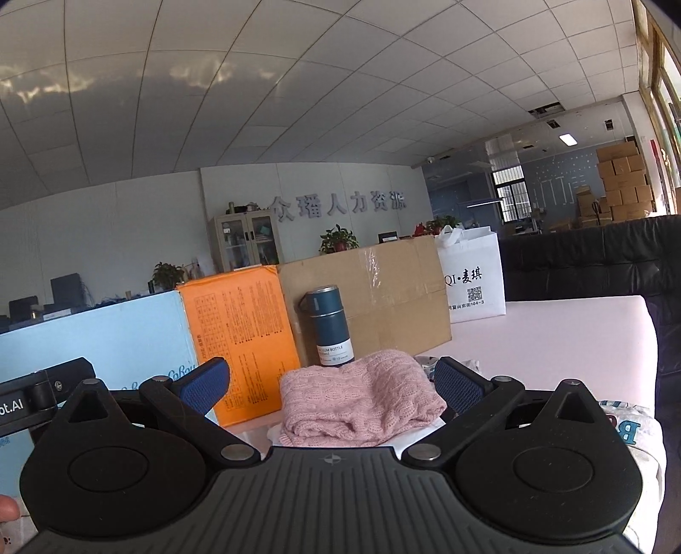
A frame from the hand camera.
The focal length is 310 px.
which farther the dark blue vacuum bottle at (329, 325) vs the cardboard box at (383, 293): The cardboard box
farther one between the white bag at (470, 276) and the point at (148, 110): The point at (148, 110)
measured depth of the point at (335, 77): 8.1 ft
the folded pink knit sweater at (361, 400) depth estimate: 1.4 ft
distance from camera to the point at (494, 112): 11.7 ft
the point at (157, 203) z-depth: 11.8 ft
distance from the white bag at (470, 276) to the point at (269, 149): 12.1 ft
